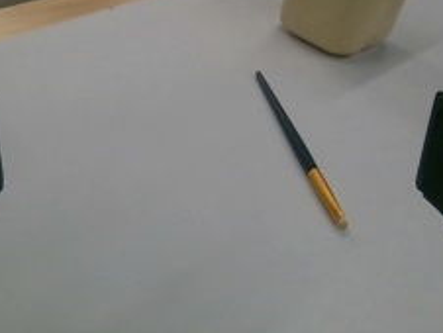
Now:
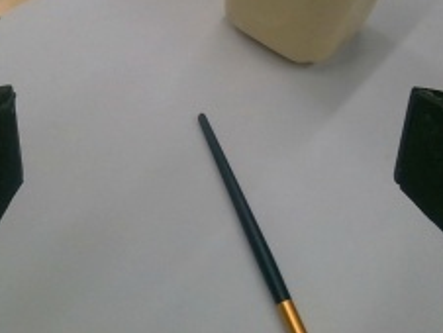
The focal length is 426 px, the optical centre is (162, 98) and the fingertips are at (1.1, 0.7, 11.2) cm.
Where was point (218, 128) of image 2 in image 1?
[272, 82]
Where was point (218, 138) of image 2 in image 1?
[272, 88]
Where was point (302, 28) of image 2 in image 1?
[338, 22]
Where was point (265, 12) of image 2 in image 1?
[311, 13]
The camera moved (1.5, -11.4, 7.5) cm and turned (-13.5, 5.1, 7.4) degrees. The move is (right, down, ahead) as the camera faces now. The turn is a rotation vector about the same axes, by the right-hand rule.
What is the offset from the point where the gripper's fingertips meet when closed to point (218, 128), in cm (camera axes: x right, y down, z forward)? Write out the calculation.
Match in image 1: (272, 82)
Lens distortion: small
Without the rotation = (272, 82) rotated by (13.5, -5.1, -7.4) degrees = (226, -32)
Disparity in y = -32 − 128 = -160 px
Pixels from centre = -32 − 98 = -130 px
Depth = (focal length × move down − pixels from centre × move ahead) / disparity = (426 × (-11.4) − (-130) × 7.5) / (-160) = (-4856.4 − (-975)) / (-160) = -3881.4 / (-160) = 24.3 cm
Right of the camera = (x − centre x) × depth / focal length = (218 − 162) × 24.3 / 426 = 3.2 cm
Down from the camera = (y − centre y) × depth / focal length = (128 − 98) × 24.3 / 426 = 1.7 cm
From the fingertips = (right, down, depth) − fingertips = (3.2, 1.7, 24.3) − (1.1, 0.7, 11.2) = (2.1, 1.0, 13.1) cm
Would the fingertips close on that exact spot? no
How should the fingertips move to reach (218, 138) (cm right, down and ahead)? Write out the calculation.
Match in image 1: (272, 88)
Lens distortion: small
Without the rotation = (272, 88) rotated by (13.5, -5.1, -7.4) degrees = (227, -26)
Disparity in y = -26 − 138 = -164 px
Pixels from centre = -26 − 98 = -124 px
Depth = (focal length × move down − pixels from centre × move ahead) / disparity = (426 × (-11.4) − (-124) × 7.5) / (-164) = (-4856.4 − (-930)) / (-164) = -3926.4 / (-164) = 23.9 cm
Right of the camera = (x − centre x) × depth / focal length = (218 − 162) × 23.9 / 426 = 3.1 cm
Down from the camera = (y − centre y) × depth / focal length = (138 − 98) × 23.9 / 426 = 2.2 cm
From the fingertips = (right, down, depth) − fingertips = (3.1, 2.2, 23.9) − (1.1, 0.7, 11.2) = (2.0, 1.5, 12.7) cm
Would the fingertips close on that exact spot? no
